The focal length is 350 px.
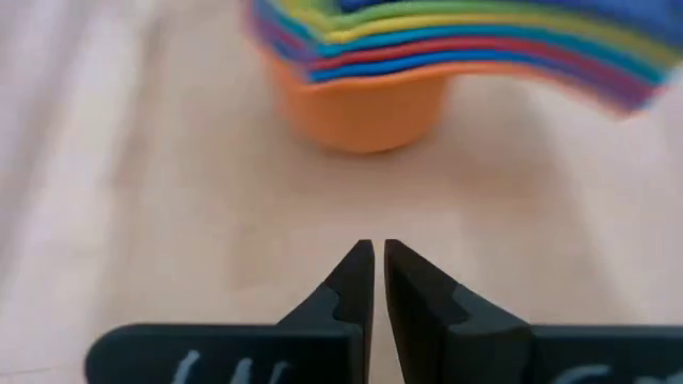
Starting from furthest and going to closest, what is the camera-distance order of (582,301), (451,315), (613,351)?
(582,301) > (451,315) > (613,351)

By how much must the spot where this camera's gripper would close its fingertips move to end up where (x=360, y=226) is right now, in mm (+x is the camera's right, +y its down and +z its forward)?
(-3, -6, 26)

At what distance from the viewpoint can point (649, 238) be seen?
0.416 feet

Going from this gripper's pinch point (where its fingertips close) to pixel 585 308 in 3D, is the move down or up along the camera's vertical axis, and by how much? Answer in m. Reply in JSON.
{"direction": "down", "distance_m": 0.021}

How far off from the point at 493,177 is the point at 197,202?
0.123m

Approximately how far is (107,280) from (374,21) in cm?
13.3

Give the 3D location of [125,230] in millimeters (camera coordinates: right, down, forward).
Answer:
(-89, 15, 140)

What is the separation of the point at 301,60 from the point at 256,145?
0.059 m

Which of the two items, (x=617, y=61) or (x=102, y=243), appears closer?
(x=617, y=61)

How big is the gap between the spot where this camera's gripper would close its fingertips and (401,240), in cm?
2.6

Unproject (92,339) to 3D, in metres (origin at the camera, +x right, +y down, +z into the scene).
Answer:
(-0.089, 0.052, 0.122)

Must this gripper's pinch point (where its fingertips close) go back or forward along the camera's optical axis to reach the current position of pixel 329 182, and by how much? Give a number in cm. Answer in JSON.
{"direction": "forward", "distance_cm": 3.6}

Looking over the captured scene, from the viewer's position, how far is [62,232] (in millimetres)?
142

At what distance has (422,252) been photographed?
130 millimetres

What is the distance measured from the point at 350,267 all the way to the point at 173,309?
0.080m

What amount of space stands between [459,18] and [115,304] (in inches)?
5.98

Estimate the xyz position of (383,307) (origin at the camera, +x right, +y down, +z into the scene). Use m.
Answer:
(0.015, 0.040, 0.122)

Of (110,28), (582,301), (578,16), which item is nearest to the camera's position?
(578,16)

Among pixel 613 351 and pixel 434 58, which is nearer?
pixel 613 351

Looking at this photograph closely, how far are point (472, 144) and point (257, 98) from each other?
102 mm

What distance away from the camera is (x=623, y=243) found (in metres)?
0.126

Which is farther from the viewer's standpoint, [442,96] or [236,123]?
[236,123]

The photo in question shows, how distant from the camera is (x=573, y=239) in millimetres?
128

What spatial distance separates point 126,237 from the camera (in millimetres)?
139

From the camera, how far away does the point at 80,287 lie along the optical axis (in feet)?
0.430

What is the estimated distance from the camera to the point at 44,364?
120 millimetres

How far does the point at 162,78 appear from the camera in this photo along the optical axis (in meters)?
0.178
